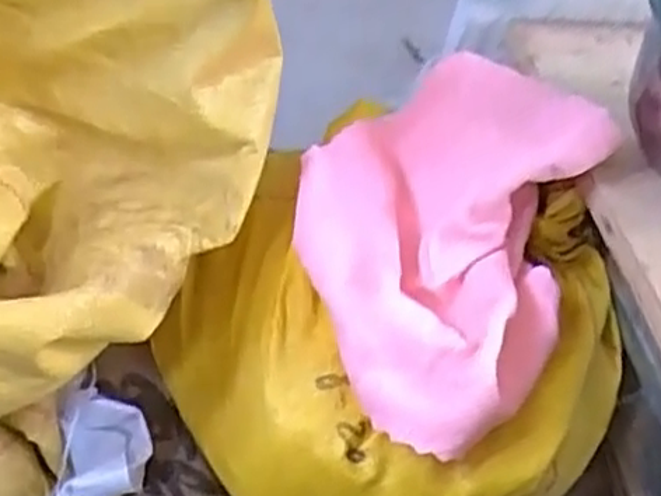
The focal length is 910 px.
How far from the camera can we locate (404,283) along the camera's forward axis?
1.728ft

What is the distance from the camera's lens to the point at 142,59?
0.515m

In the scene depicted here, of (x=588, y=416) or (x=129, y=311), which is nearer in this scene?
(x=129, y=311)

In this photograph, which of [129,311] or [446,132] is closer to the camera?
[129,311]

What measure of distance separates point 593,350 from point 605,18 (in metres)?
0.327

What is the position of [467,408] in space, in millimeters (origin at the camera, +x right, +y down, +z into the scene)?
(70, 82, 465)

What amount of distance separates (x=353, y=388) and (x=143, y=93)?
20.7 centimetres

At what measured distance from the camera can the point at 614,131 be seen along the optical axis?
0.546m

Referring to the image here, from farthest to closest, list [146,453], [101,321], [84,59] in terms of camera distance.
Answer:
[146,453] → [84,59] → [101,321]

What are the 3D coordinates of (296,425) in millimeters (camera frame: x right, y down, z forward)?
(-18, 95, 488)

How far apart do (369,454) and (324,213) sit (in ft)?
0.559

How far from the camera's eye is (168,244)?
0.477 metres

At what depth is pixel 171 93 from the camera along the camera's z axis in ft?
1.728

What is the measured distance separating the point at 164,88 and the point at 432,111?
19.3 centimetres

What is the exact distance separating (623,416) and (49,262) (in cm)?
36.7

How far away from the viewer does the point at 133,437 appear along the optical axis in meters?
0.558

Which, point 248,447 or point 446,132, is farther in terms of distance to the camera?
point 446,132

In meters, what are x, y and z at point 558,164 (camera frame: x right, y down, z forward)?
(0.134, -0.049, 0.533)

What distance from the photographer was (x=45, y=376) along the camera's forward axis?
0.443 m

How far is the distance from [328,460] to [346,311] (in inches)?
3.28

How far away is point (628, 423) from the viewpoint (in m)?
0.583

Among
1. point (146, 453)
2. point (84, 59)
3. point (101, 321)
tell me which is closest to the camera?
point (101, 321)

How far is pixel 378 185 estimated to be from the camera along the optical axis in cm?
58.5
